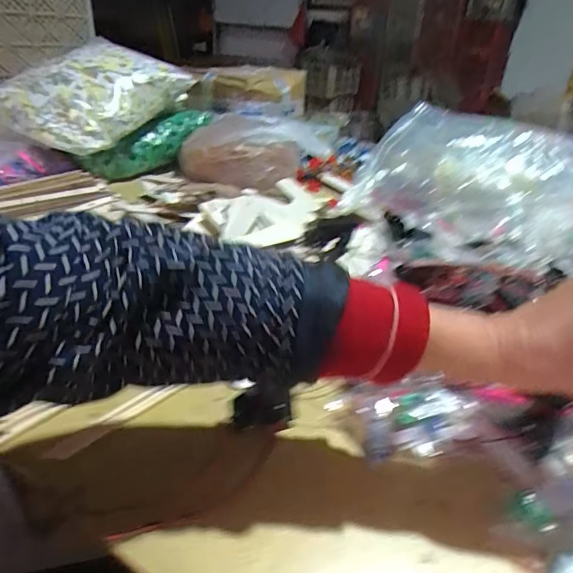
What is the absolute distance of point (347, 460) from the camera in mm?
376

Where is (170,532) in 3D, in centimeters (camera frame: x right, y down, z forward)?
(-8.2, 17.3, 31.2)

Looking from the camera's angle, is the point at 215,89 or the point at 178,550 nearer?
the point at 178,550

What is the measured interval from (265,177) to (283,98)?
35.0cm

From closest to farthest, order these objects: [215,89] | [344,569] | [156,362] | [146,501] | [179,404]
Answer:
1. [156,362]
2. [344,569]
3. [146,501]
4. [179,404]
5. [215,89]

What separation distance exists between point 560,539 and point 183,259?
13.16 inches

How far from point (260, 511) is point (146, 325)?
168 millimetres

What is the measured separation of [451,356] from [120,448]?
0.891ft

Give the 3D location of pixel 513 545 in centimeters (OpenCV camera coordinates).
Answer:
(16.2, 18.4, 32.0)

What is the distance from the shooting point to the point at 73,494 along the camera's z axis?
33.3 centimetres

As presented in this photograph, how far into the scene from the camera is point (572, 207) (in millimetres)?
666

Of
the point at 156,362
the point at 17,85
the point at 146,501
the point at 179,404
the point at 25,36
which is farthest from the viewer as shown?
the point at 25,36

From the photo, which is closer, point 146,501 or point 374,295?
point 374,295

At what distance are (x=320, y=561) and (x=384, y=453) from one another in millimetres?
102

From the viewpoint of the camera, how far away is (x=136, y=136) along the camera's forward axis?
88.9cm

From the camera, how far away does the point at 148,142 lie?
0.906 meters

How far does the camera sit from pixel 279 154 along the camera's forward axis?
0.879 metres

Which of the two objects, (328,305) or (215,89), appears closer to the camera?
(328,305)

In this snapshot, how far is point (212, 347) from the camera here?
0.273 m

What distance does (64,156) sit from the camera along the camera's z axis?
77.9 cm

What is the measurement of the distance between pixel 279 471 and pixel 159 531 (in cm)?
9.8

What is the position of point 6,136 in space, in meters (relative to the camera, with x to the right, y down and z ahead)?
(-0.504, -0.270, 0.795)

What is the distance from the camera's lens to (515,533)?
1.059ft
